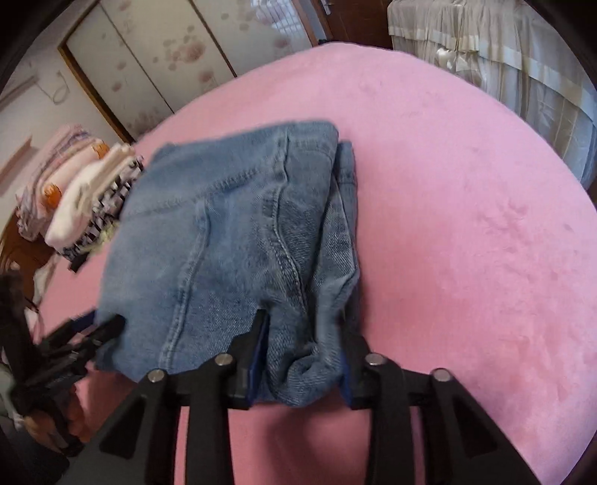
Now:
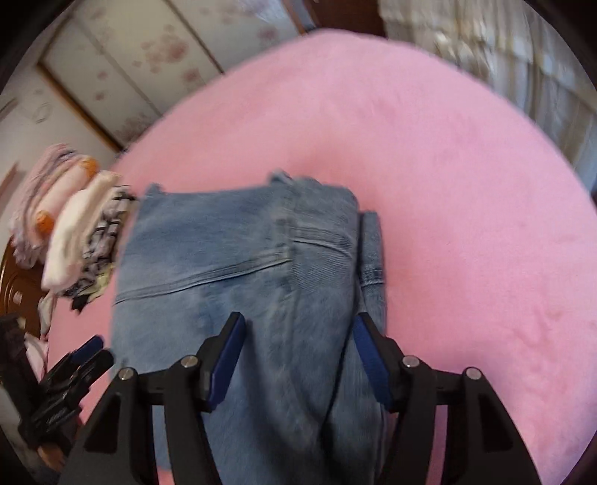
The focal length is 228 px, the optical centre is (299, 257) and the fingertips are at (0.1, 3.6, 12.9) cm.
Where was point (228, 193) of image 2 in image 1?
[238, 136]
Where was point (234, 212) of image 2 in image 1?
[242, 144]
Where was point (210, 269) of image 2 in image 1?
[217, 180]
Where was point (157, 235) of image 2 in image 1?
[170, 167]
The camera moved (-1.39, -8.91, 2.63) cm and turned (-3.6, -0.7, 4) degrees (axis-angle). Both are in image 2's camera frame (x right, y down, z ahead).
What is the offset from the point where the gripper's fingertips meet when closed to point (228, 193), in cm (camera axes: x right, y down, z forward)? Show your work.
Match in image 1: (238, 136)
Lens distortion: too large to triangulate
Estimated depth ≈ 19.0 cm
Right of the camera ≈ -6.3 cm
Down from the camera ≈ -5.6 cm
From the fingertips = (right, down, depth) − fingertips = (-6.3, -5.6, 19.0) − (0.1, 3.6, 12.9) = (-6.4, -9.2, 6.1) cm
Between the fingers? no
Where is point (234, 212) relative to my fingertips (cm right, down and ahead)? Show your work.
Match in image 1: (242, 144)
Lens distortion: too large to triangulate
Estimated depth ≈ 18.0 cm
Right of the camera ≈ -5.3 cm
Down from the camera ≈ -3.7 cm
From the fingertips = (right, down, depth) − fingertips = (-5.3, -3.7, 18.0) − (0.1, 3.6, 12.9) = (-5.4, -7.3, 5.1) cm
Between the fingers? no
